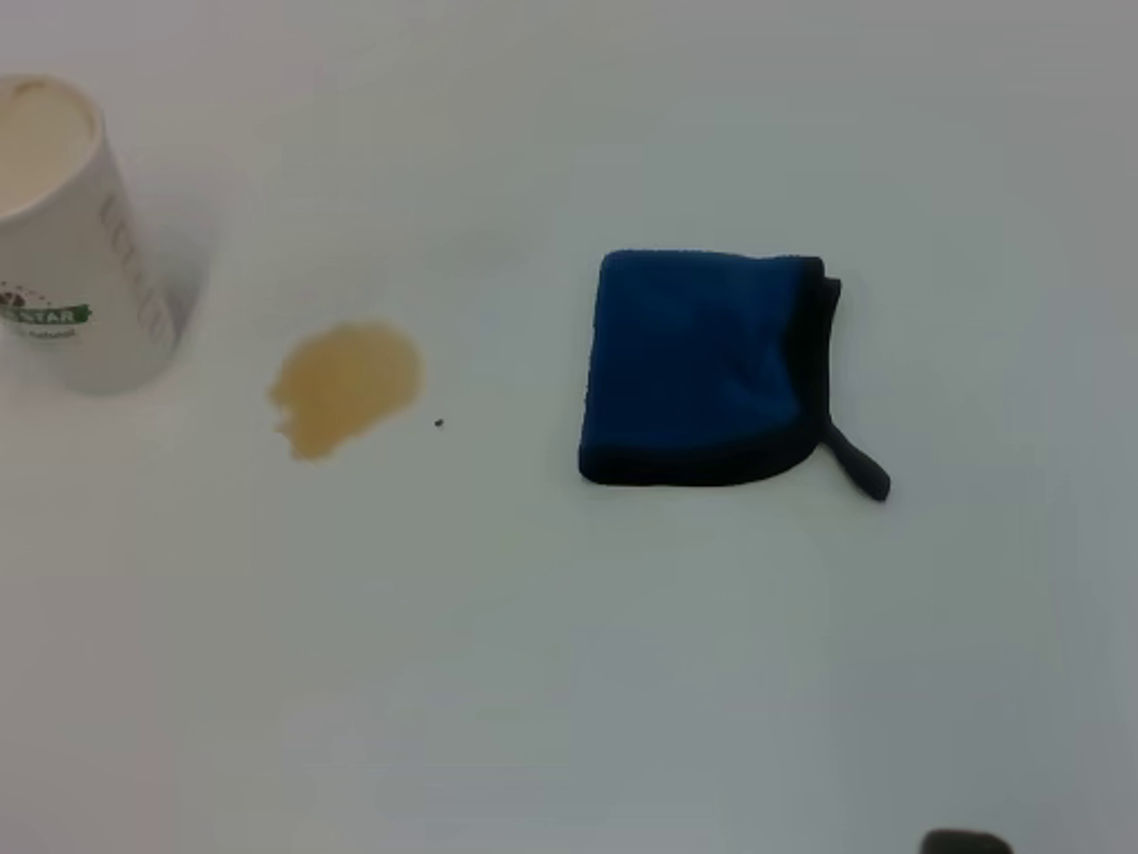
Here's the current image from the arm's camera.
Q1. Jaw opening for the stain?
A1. 0.068 metres

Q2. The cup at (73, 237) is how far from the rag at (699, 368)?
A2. About 0.253 metres, straight-line.

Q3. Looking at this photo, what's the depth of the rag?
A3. 0.596 metres, roughly.

